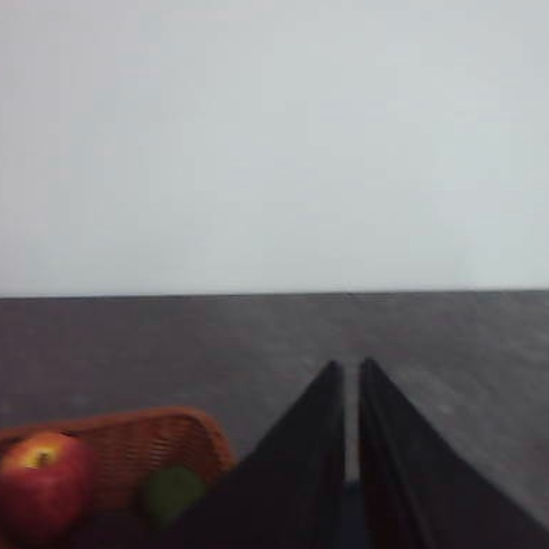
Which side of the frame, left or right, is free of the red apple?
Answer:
right
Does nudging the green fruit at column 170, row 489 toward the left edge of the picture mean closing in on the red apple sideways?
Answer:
yes
